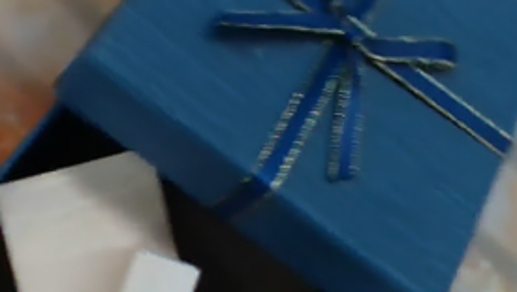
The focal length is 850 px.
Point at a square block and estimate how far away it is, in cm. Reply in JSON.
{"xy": [81, 213], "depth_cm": 31.6}
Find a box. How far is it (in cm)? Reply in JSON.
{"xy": [187, 85], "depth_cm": 28.4}
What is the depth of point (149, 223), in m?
0.318
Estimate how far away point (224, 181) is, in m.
0.289
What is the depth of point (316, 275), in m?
0.304
